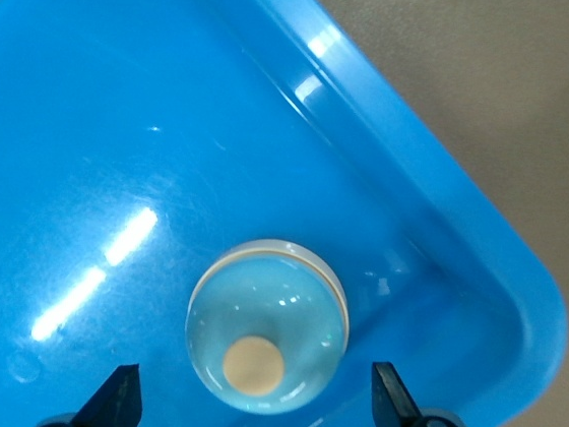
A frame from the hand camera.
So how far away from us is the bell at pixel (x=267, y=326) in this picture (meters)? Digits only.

0.127

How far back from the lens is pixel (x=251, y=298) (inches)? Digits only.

5.1

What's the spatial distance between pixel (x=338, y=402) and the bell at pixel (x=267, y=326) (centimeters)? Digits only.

6.7

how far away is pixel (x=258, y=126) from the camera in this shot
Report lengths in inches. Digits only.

6.1

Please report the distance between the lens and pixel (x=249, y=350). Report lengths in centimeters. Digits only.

12.4

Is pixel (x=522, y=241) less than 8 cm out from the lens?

no

